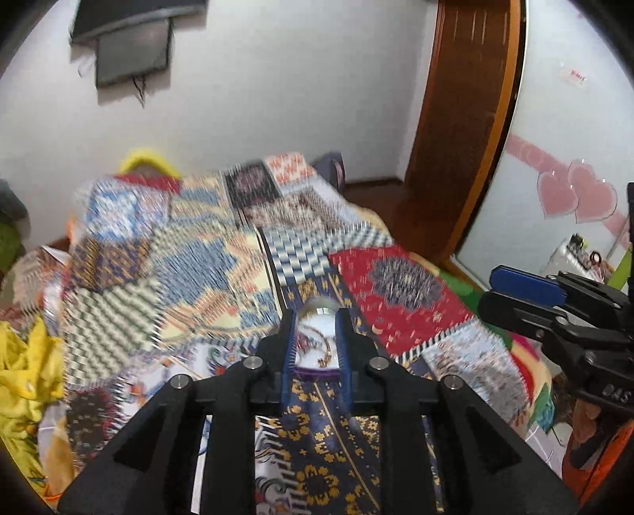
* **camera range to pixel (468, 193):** 1451 millimeters
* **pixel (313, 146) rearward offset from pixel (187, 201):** 1002 millimeters
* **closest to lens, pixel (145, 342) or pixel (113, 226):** Pixel (145, 342)
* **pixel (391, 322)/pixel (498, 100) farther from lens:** Pixel (498, 100)
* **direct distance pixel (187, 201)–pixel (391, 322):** 525 millimeters
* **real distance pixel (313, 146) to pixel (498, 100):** 1322 millimeters
